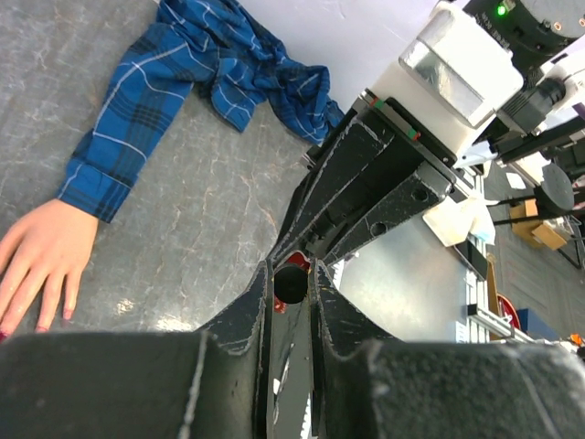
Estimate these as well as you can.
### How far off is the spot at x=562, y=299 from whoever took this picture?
approx. 304.1 centimeters

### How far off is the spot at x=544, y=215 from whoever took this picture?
approx. 185.7 centimeters

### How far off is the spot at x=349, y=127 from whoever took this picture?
approx. 18.1 centimeters

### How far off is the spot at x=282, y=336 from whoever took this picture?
approx. 56.5 centimeters

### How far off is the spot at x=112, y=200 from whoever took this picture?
approx. 45.5 centimeters

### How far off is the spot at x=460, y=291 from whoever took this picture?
approx. 87.2 centimeters

